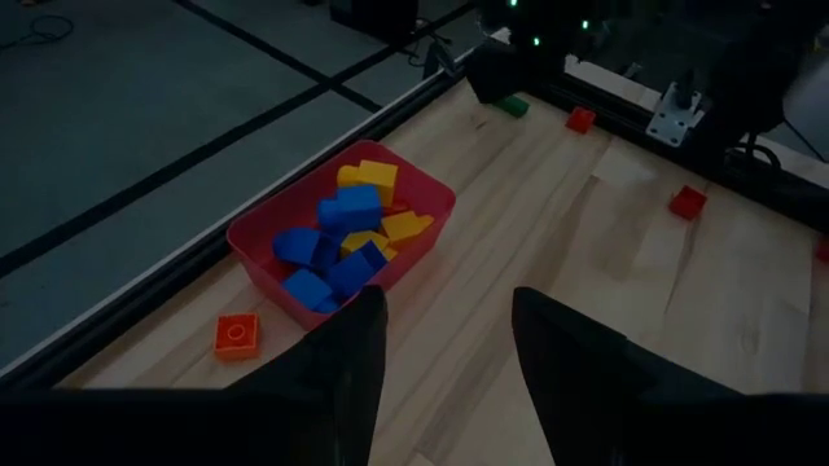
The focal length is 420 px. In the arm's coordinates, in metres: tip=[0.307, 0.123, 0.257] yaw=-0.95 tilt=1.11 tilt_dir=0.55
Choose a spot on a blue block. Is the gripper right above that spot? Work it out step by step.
Blue block: pixel (306, 286)
Spot straight below the gripper: below the picture
Gap right in the picture ≈ -0.077 m
Gap up in the picture ≈ 0.156 m
Picture right, in the arm's axes = (cos(yaw), sin(yaw)) = (cos(-0.95), sin(-0.95)) = (0.582, -0.813)
Picture up, in the arm's axes = (-sin(yaw), cos(yaw)) = (0.813, 0.582)
Move = gap right · picture right + gap up · picture up = -0.077 · (0.582, -0.813) + 0.156 · (0.813, 0.582) = (0.082, 0.153) m
Target = tip + move = (0.307, 0.123) + (0.082, 0.153) = (0.389, 0.276) m
Distance to move = √(0.082² + 0.153²) = 0.174 m
Lined up (within 0.02 m)? 0.174 ≥ 0.02, so no
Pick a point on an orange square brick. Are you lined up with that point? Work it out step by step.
Orange square brick: pixel (235, 347)
Spot straight below the gripper: below the picture
Gap right in the picture ≈ -0.125 m
Gap up in the picture ≈ 0.103 m
Picture right, in the arm's axes = (cos(yaw), sin(yaw)) = (cos(-0.95), sin(-0.95)) = (0.582, -0.813)
Picture up, in the arm's axes = (-sin(yaw), cos(yaw)) = (0.813, 0.582)
Move = gap right · picture right + gap up · picture up = -0.125 · (0.582, -0.813) + 0.103 · (0.813, 0.582) = (0.011, 0.162) m
Target = tip + move = (0.307, 0.123) + (0.011, 0.162) = (0.318, 0.285) m
Distance to move = √(0.011² + 0.162²) = 0.162 m
Lined up (within 0.02 m)? 0.162 ≥ 0.02, so no
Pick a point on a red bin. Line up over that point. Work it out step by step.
Red bin: pixel (286, 212)
Spot straight below the gripper: below the picture
Gap right in the picture ≈ -0.108 m
Gap up in the picture ≈ 0.227 m
Picture right, in the arm's axes = (cos(yaw), sin(yaw)) = (cos(-0.95), sin(-0.95)) = (0.582, -0.813)
Picture up, in the arm's axes = (-sin(yaw), cos(yaw)) = (0.813, 0.582)
Move = gap right · picture right + gap up · picture up = -0.108 · (0.582, -0.813) + 0.227 · (0.813, 0.582) = (0.122, 0.220) m
Target = tip + move = (0.307, 0.123) + (0.122, 0.220) = (0.429, 0.343) m
Distance to move = √(0.122² + 0.220²) = 0.252 m
Lined up before moving (within 0.02 m)? 0.252 ≥ 0.02, so no
